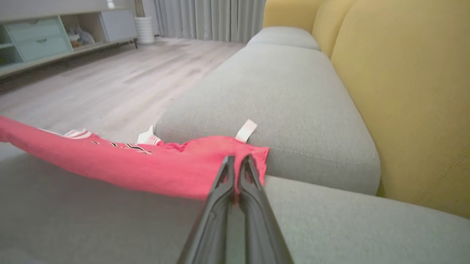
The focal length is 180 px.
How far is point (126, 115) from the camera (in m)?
1.094
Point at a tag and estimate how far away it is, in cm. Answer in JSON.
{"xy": [248, 127], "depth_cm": 40.8}
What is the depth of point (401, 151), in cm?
38.2
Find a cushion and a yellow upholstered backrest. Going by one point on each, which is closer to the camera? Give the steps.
Cushion: at (276, 39), depth ≈ 137.3 cm
Yellow upholstered backrest: at (400, 57), depth ≈ 44.4 cm
Compare the depths: 44.4 < 137.3
Closer: yellow upholstered backrest
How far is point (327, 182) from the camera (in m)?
0.366
